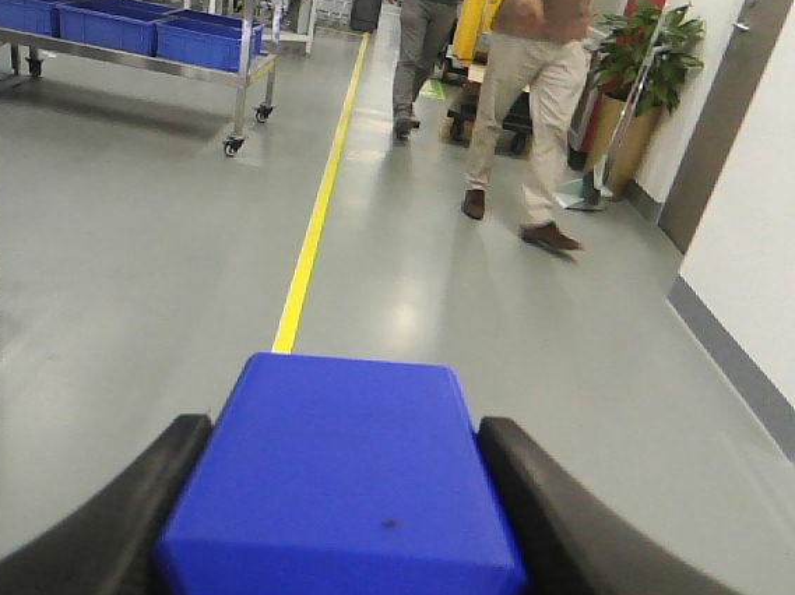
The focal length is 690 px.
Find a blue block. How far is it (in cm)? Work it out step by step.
Pixel: (341, 520)
Opposite edges: (176, 502), (498, 502)
Size in the image = 498 - 176 = 322 px
Actual size ≈ 4.3 cm
Depth = focal length · actual size / size in the image = 690 · 4.3 / 322 = 9.2 cm
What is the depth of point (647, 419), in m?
2.017
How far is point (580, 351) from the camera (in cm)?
229.7
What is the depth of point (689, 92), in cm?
343.6
